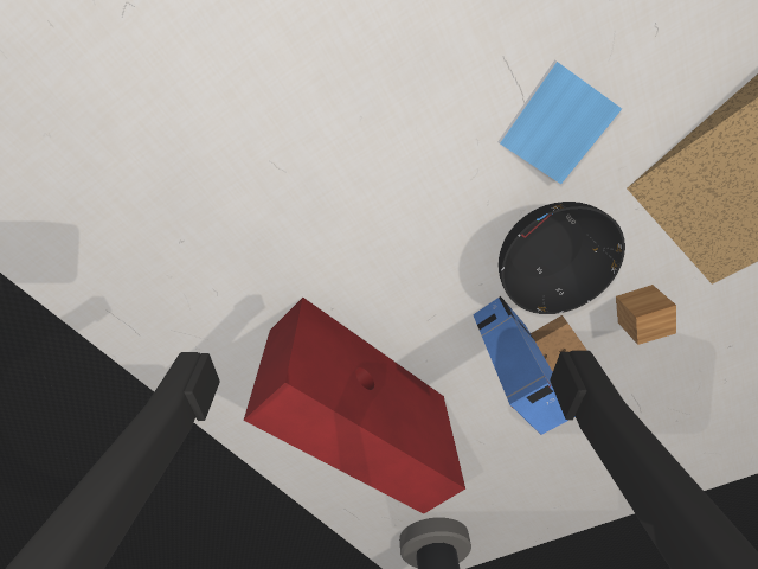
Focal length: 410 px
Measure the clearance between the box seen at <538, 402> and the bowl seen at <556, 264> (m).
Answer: 0.01
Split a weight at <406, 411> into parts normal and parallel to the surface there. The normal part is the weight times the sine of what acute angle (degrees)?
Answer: 0
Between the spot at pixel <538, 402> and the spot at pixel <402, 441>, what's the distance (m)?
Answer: 0.10
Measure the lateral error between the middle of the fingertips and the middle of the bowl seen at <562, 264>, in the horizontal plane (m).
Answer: 0.14
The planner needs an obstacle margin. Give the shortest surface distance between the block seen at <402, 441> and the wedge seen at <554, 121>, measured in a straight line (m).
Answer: 0.18
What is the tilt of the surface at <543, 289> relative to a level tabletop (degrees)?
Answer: 53
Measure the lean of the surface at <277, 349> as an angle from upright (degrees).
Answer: 0
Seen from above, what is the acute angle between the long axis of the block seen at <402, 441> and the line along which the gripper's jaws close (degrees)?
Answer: 44
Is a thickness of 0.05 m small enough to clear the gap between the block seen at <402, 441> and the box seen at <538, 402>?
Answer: Yep.
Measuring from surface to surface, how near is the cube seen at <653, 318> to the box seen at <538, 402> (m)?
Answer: 0.08
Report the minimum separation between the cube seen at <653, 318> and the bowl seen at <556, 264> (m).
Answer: 0.04
